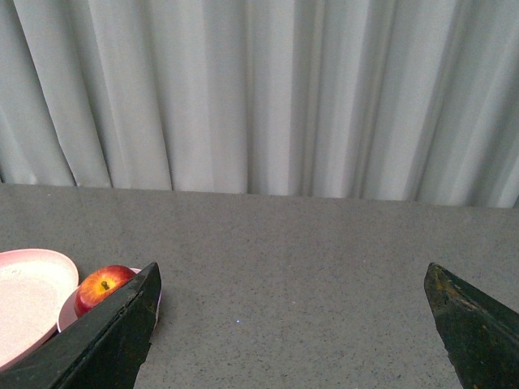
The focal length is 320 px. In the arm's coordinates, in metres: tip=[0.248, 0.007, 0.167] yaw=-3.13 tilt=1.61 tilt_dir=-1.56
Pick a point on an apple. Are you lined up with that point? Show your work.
Apple: at (102, 287)
Spot straight below the gripper: below the image
Offset right in the image ≈ -0.192 m
Offset up in the image ≈ 0.198 m
Image right, in the arm's axes = (cos(yaw), sin(yaw)) = (cos(-3.13), sin(-3.13)) = (-1.000, -0.012)
Image up, in the arm's axes = (-sin(yaw), cos(yaw)) = (0.012, -1.000)
Move = offset right × image right + offset up × image up = -0.192 × (-1.000, -0.012) + 0.198 × (0.012, -1.000) = (0.194, -0.196) m
New position = tip + move = (0.248, 0.007) + (0.194, -0.196) = (0.442, -0.189) m
Distance to move = √(0.194² + (-0.196)²) = 0.276 m
Lined up (within 0.02 m)? 0.276 ≥ 0.02, so no
